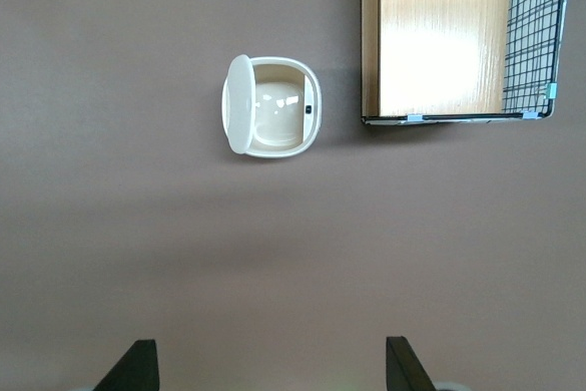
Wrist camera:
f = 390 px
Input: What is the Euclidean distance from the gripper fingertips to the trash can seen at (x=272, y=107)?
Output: about 15.7 in
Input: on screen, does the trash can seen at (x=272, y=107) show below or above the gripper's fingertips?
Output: above
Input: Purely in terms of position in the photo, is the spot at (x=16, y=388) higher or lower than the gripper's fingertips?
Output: lower
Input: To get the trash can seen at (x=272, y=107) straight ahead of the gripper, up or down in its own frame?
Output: up
